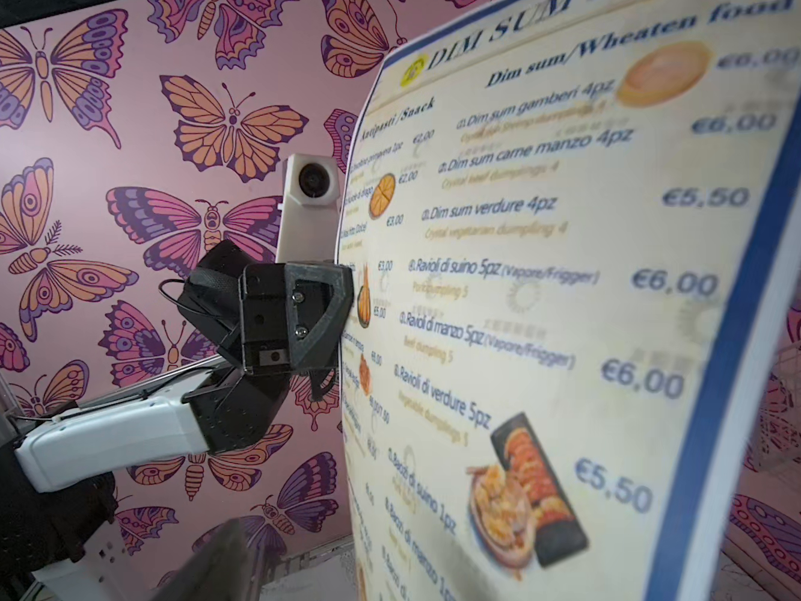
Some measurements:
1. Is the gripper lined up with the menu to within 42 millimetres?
no
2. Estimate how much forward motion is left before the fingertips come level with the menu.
approximately 23 millimetres
